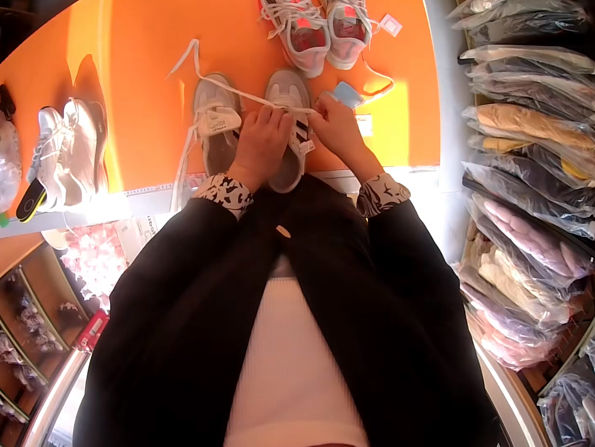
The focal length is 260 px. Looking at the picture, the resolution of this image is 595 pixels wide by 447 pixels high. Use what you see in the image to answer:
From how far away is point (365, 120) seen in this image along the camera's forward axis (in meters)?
0.512

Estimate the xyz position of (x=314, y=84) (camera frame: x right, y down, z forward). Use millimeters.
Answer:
(40, -274, 456)

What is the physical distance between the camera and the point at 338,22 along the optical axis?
0.390 meters

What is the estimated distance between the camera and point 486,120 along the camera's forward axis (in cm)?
102.0

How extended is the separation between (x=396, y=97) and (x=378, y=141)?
0.116 meters

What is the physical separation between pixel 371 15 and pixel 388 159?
34.7 centimetres

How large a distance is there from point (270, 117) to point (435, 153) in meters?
0.418

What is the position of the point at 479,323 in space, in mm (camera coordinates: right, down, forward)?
(1192, 632, 1250)

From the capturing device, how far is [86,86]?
391mm

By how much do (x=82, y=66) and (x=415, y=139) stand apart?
2.766 feet

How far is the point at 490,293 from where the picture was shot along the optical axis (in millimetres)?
1165

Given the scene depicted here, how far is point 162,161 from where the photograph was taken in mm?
500

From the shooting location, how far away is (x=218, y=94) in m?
0.412

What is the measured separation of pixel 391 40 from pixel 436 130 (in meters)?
0.238

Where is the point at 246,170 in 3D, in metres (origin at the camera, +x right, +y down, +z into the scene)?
(-0.078, -0.081, 0.385)

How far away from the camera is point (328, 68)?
454mm

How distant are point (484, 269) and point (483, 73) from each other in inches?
45.27

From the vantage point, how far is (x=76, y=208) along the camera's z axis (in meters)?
0.421
